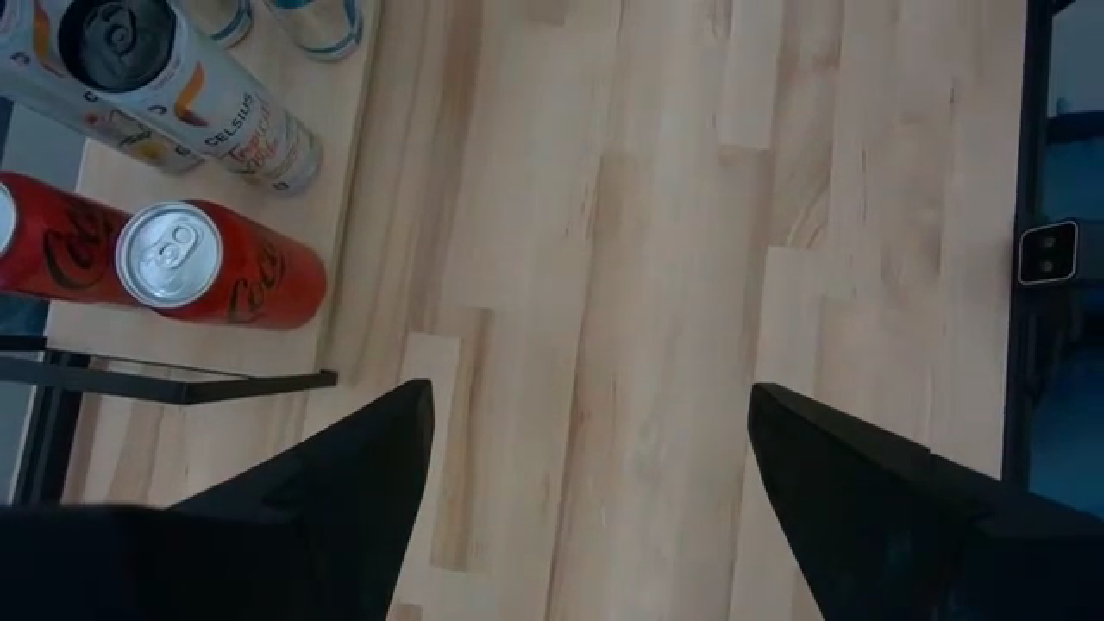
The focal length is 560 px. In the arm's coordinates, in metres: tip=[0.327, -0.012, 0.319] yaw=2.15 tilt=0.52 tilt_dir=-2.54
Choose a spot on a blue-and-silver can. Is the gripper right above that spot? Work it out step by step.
Blue-and-silver can: pixel (323, 40)
Spot straight below the gripper: (578, 414)
Offset right in the image ≈ -0.177 m
Offset up in the image ≈ 0.258 m
Image right, in the arm's axes = (cos(yaw), sin(yaw)) = (cos(2.15), sin(2.15)) = (-0.547, 0.837)
Image up, in the arm's axes = (-sin(yaw), cos(yaw)) = (-0.837, -0.547)
Move = offset right × image right + offset up × image up = -0.177 × (-0.547, 0.837) + 0.258 × (-0.837, -0.547) = (-0.119, -0.289) m
Goal = tip + move = (0.327, -0.012) + (-0.119, -0.289) = (0.208, -0.301) m
Distance to move = √((-0.119)² + (-0.289)²) = 0.313 m
Lined up (within 0.02 m)? 0.313 ≥ 0.02, so no
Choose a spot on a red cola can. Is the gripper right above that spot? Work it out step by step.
Red cola can: pixel (209, 268)
Spot straight below the gripper: (578, 414)
Offset right in the image ≈ -0.184 m
Offset up in the image ≈ 0.071 m
Image right, in the arm's axes = (cos(yaw), sin(yaw)) = (cos(2.15), sin(2.15)) = (-0.547, 0.837)
Image up, in the arm's axes = (-sin(yaw), cos(yaw)) = (-0.837, -0.547)
Move = offset right × image right + offset up × image up = -0.184 × (-0.547, 0.837) + 0.071 × (-0.837, -0.547) = (0.041, -0.193) m
Goal = tip + move = (0.327, -0.012) + (0.041, -0.193) = (0.368, -0.205) m
Distance to move = √(0.041² + (-0.193)²) = 0.197 m
Lined up (within 0.02 m)? 0.197 ≥ 0.02, so no
